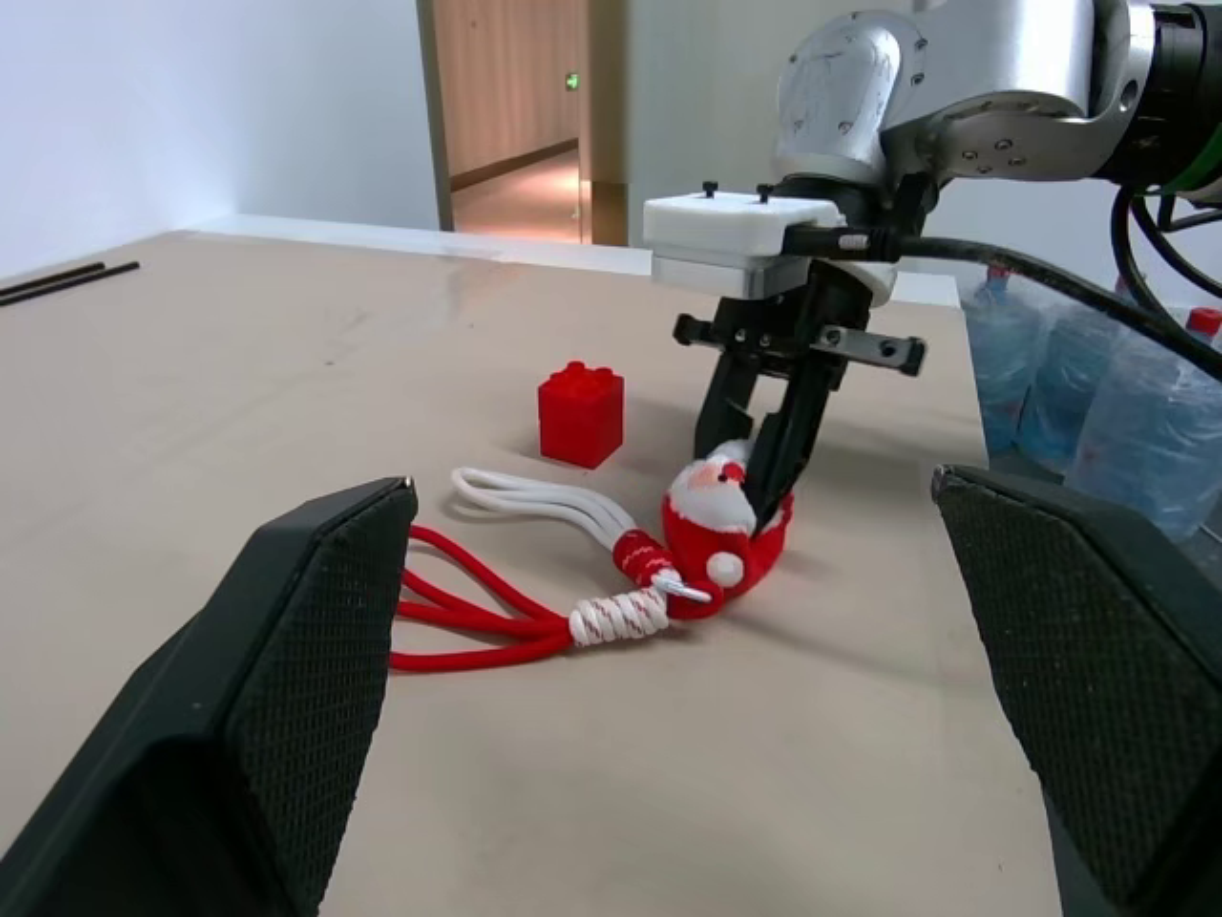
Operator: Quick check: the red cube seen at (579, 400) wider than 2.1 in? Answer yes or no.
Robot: no
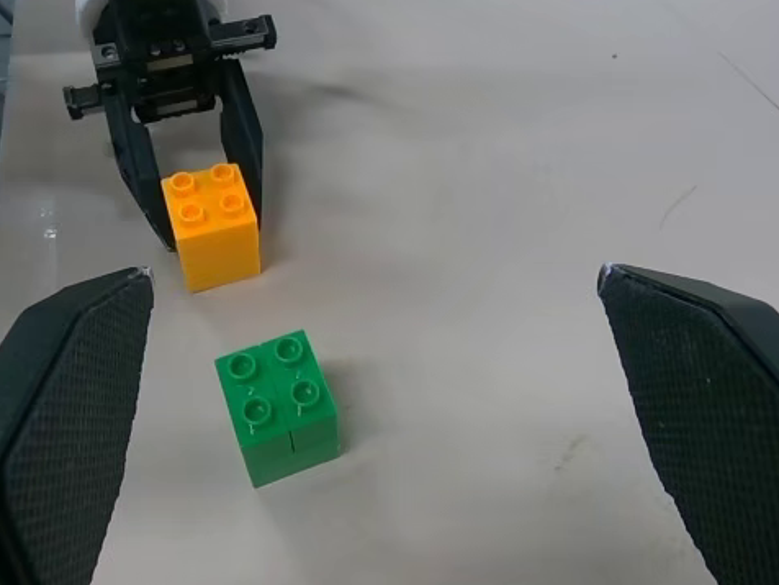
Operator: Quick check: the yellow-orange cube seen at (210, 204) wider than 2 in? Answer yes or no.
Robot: no
